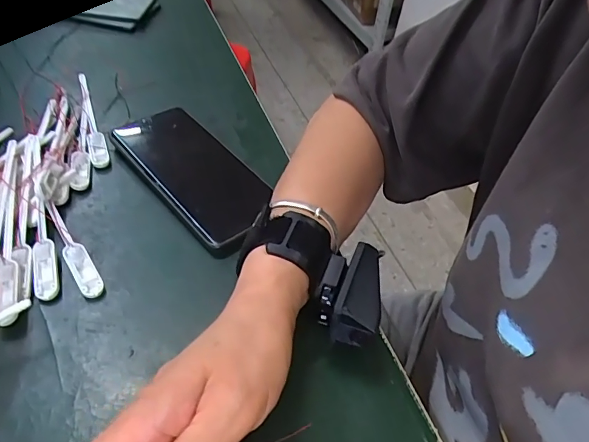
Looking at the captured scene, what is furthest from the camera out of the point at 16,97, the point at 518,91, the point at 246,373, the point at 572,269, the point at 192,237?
the point at 16,97

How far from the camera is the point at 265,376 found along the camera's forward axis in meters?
0.202

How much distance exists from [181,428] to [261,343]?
1.92 inches

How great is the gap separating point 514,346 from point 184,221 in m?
0.238

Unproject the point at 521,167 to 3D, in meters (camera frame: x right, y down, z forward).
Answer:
(0.128, -0.030, 0.252)

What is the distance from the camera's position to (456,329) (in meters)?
0.305

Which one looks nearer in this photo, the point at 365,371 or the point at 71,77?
the point at 365,371

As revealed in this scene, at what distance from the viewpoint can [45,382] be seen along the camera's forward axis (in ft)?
0.839

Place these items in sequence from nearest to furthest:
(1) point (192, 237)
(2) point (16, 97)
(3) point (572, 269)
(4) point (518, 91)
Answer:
(3) point (572, 269) → (4) point (518, 91) → (1) point (192, 237) → (2) point (16, 97)

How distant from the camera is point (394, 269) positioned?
1.233 meters

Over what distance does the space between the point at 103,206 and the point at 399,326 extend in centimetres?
33.0

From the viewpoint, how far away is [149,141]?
0.387 metres

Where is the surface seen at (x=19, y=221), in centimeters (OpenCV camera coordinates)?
(-19.4, 0.1, 31.4)

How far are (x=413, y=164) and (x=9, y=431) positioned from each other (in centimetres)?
31.1

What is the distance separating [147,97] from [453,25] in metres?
0.333

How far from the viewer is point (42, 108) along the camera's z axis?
0.414 meters

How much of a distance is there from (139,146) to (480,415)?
332 mm

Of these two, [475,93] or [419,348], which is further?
[419,348]

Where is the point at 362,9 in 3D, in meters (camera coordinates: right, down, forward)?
(0.278, -0.867, 1.832)

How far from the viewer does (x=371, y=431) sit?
0.256 m

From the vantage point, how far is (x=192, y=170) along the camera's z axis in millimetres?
374

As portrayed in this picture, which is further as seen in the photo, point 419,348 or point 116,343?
point 419,348

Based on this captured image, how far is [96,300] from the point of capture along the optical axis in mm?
295
